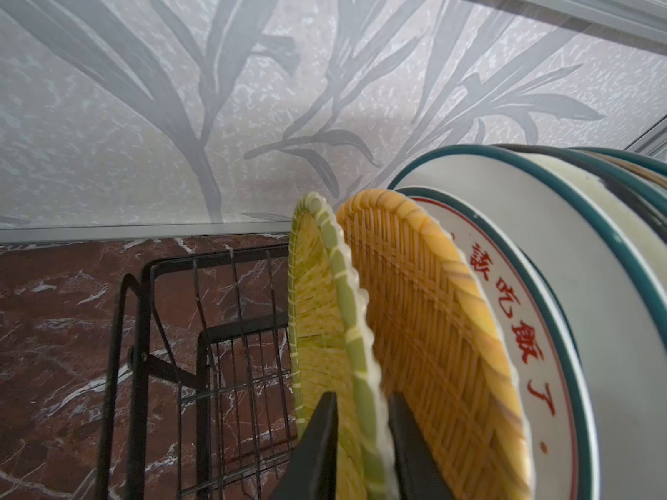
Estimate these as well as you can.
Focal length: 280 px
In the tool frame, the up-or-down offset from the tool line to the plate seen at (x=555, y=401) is 6mm up.
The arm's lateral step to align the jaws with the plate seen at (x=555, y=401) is 62mm to the right.
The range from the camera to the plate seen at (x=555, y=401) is 90mm.
